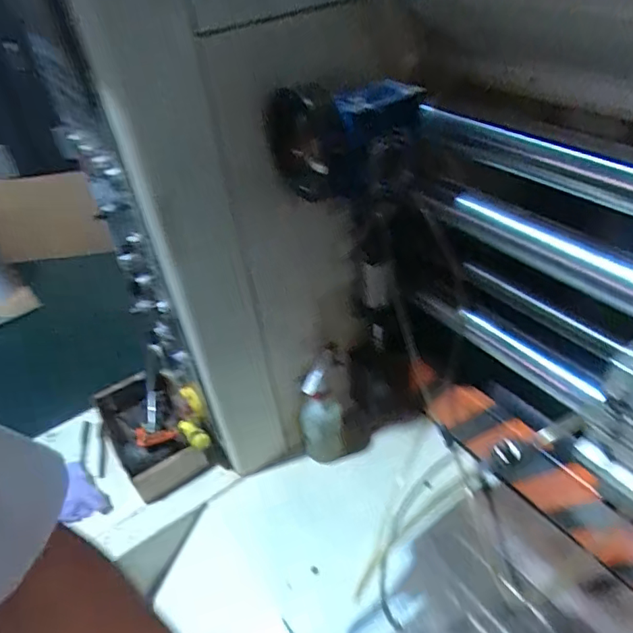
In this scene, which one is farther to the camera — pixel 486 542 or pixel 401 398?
pixel 401 398

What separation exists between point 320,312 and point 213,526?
39.7 centimetres

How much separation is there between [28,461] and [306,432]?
0.608m

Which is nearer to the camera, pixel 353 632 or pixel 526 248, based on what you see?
pixel 526 248

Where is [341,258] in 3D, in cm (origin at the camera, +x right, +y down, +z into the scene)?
(3.7, -8.5, 73.7)

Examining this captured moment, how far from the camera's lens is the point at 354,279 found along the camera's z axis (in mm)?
771

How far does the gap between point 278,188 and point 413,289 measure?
0.285 metres

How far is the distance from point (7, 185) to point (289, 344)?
2.031 m

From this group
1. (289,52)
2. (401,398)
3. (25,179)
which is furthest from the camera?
(25,179)

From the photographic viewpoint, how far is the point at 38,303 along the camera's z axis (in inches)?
101.94

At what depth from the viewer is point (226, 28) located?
1.546ft

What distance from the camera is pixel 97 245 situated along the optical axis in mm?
2567

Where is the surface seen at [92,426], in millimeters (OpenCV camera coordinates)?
(-439, 217, 990)

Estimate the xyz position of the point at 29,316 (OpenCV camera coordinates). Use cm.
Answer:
(-145.0, 0.2, 254.7)

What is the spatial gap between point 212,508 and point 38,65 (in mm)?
692

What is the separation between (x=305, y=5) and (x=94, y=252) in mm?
2380

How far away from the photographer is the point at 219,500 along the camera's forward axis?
872mm

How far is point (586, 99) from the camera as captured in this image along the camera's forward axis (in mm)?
603

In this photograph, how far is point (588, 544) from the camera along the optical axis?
72.7 centimetres

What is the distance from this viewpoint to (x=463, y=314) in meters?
0.750

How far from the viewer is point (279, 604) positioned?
73.0 centimetres

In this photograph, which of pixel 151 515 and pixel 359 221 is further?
pixel 151 515

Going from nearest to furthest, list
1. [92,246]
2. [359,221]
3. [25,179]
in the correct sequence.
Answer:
1. [359,221]
2. [25,179]
3. [92,246]
